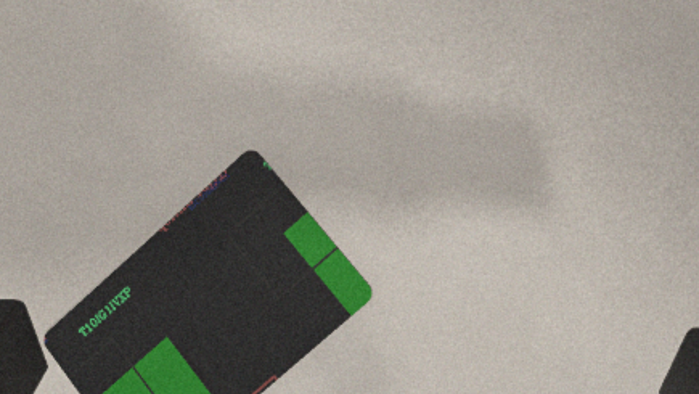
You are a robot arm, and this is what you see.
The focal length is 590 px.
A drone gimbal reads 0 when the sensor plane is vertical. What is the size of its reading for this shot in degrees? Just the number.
80
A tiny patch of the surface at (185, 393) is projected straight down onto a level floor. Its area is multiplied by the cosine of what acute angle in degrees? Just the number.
0
